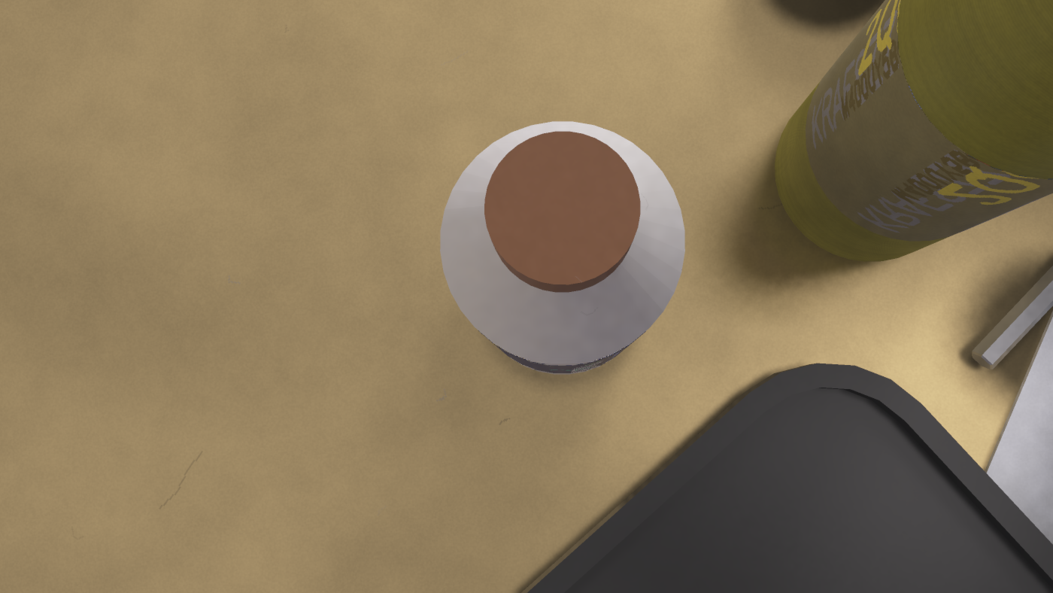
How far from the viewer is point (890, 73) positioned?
20.4 centimetres

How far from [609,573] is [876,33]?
0.569ft

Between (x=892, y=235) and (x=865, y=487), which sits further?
(x=865, y=487)

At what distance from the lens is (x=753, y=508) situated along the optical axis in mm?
296

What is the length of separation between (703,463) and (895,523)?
0.062 meters

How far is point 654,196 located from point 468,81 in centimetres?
12.6

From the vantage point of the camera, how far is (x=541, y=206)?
0.607 feet

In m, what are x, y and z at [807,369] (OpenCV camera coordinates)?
(0.086, 0.022, 0.293)

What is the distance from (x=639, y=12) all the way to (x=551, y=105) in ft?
0.141

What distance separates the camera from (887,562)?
29.3 centimetres

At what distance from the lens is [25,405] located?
0.313 metres

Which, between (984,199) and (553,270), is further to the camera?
(984,199)

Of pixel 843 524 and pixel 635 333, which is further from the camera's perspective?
pixel 843 524

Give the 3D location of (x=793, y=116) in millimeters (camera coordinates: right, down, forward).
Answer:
(84, -57, 303)

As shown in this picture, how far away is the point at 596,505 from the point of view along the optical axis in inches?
11.93

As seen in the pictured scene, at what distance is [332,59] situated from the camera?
0.322 m

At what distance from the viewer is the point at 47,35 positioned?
0.326 metres
